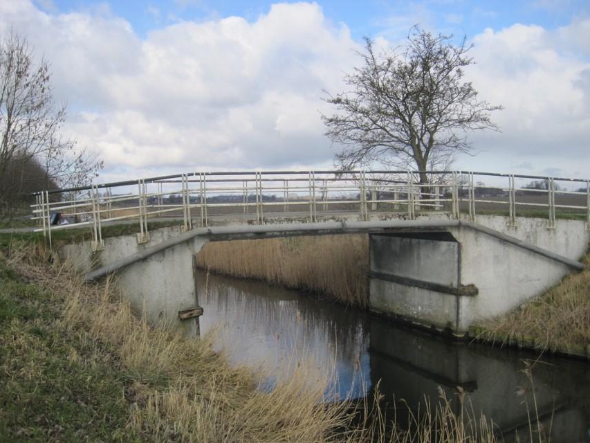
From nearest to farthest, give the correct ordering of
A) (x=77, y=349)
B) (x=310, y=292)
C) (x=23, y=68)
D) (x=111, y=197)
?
(x=77, y=349)
(x=111, y=197)
(x=23, y=68)
(x=310, y=292)

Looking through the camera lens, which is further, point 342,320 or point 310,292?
point 310,292

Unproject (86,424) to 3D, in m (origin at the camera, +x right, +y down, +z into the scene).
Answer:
(-1.94, 1.89, 4.39)

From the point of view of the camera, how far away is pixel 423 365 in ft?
39.4

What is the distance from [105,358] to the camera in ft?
19.3

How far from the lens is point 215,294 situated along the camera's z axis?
18295 millimetres

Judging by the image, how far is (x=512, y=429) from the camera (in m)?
8.69

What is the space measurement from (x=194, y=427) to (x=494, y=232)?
10.5 metres

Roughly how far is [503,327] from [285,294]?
27.7ft

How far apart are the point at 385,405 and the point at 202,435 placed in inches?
221

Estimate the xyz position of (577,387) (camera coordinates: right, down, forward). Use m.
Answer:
(6.00, 3.51, 10.00)

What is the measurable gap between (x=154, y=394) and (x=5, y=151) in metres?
8.87

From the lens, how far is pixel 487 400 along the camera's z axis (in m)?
9.87

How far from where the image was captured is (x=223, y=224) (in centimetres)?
983

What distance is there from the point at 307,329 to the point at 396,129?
7678 millimetres

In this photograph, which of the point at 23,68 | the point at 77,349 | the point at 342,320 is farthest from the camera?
the point at 342,320

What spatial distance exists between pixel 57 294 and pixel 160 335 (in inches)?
67.3

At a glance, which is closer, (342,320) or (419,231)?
(419,231)

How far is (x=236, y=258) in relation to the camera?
20920 millimetres

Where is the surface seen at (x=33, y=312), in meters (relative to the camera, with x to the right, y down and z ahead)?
(-3.46, 1.20, 6.23)

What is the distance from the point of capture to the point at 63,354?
216 inches

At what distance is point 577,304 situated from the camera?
11.8 meters

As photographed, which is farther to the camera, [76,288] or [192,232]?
[192,232]
